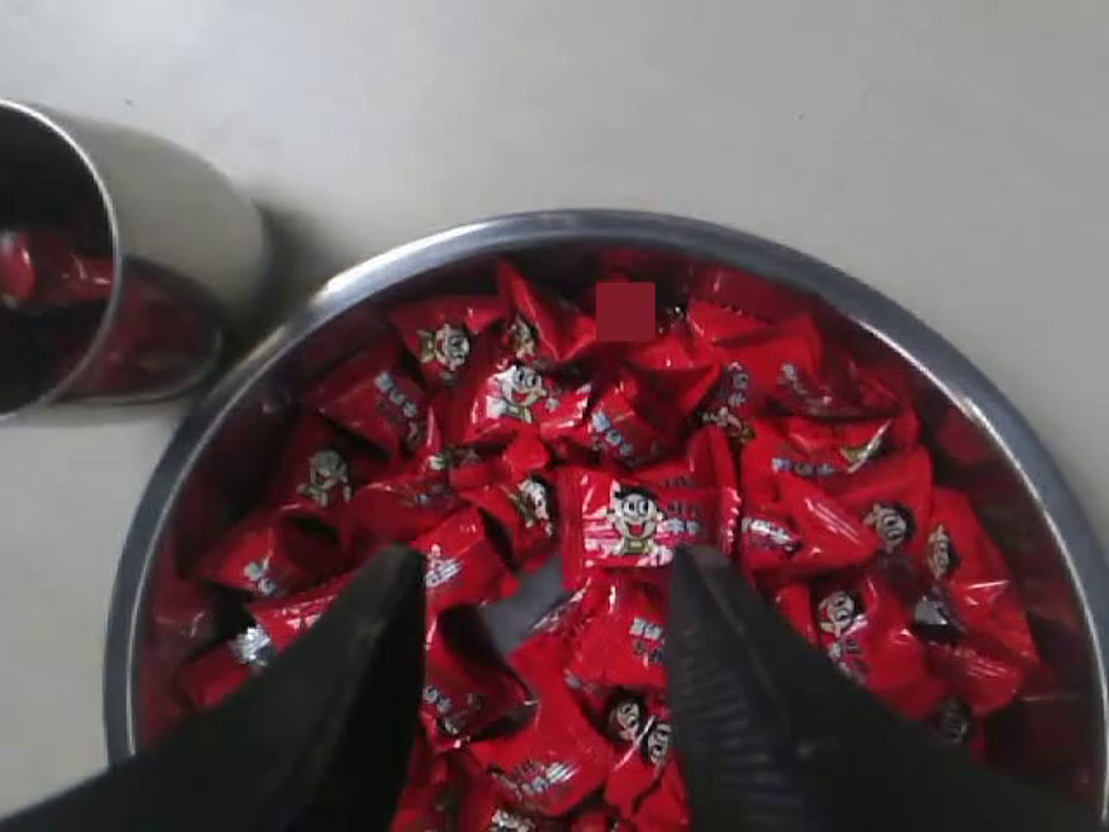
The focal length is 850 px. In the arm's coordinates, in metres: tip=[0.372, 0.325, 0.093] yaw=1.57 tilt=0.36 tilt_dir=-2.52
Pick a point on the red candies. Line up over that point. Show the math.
Red candies: pixel (633, 510)
Spot straight below the gripper: (614, 497)
Error right in the picture ≈ 0.004 m
Error up in the picture ≈ -0.003 m
Picture right, in the arm's axes = (cos(yaw), sin(yaw)) = (cos(1.57), sin(1.57)) = (0.001, 1.000)
Picture up, in the arm's axes = (-sin(yaw), cos(yaw)) = (-1.000, 0.001)
Move = error right × picture right + error up × picture up = 0.004 × (0.001, 1.000) + (-0.003) × (-1.000, 0.001) = (0.003, 0.004) m
Goal = tip + move = (0.372, 0.325) + (0.003, 0.004) = (0.375, 0.329) m
Distance to move = √(0.003² + 0.004²) = 0.005 m
Lined up before the move (within 0.02 m)? 0.005 < 0.02, so yes
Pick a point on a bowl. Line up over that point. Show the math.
Bowl: pixel (1023, 470)
Spot straight below the gripper: (614, 497)
Error right in the picture ≈ 0.085 m
Error up in the picture ≈ 0.011 m
Picture right, in the arm's axes = (cos(yaw), sin(yaw)) = (cos(1.57), sin(1.57)) = (0.001, 1.000)
Picture up, in the arm's axes = (-sin(yaw), cos(yaw)) = (-1.000, 0.001)
Move = error right × picture right + error up × picture up = 0.085 × (0.001, 1.000) + 0.011 × (-1.000, 0.001) = (-0.011, 0.085) m
Goal = tip + move = (0.372, 0.325) + (-0.011, 0.085) = (0.361, 0.410) m
Distance to move = √((-0.011)² + 0.085²) = 0.086 m
Lined up before the move (within 0.02 m)? 0.086 ≥ 0.02, so no
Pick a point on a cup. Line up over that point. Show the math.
Cup: pixel (167, 227)
Spot straight below the gripper: (614, 497)
Error right in the picture ≈ -0.091 m
Error up in the picture ≈ 0.057 m
Picture right, in the arm's axes = (cos(yaw), sin(yaw)) = (cos(1.57), sin(1.57)) = (0.001, 1.000)
Picture up, in the arm's axes = (-sin(yaw), cos(yaw)) = (-1.000, 0.001)
Move = error right × picture right + error up × picture up = -0.091 × (0.001, 1.000) + 0.057 × (-1.000, 0.001) = (-0.057, -0.091) m
Goal = tip + move = (0.372, 0.325) + (-0.057, -0.091) = (0.315, 0.234) m
Distance to move = √((-0.057)² + (-0.091)²) = 0.107 m
Lined up before the move (within 0.02 m)? 0.107 ≥ 0.02, so no
